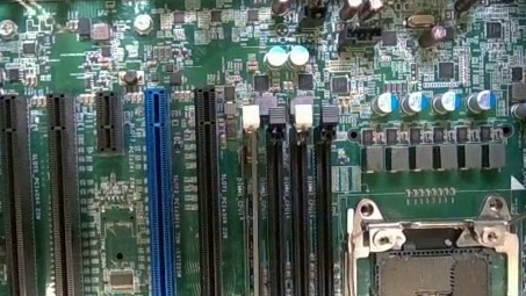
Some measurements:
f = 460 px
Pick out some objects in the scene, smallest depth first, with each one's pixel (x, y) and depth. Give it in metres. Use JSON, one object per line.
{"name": "white plastic connector", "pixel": [303, 116], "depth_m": 0.174}
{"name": "white plastic connector", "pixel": [251, 114], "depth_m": 0.184}
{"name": "black expansion slot", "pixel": [109, 108], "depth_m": 0.186}

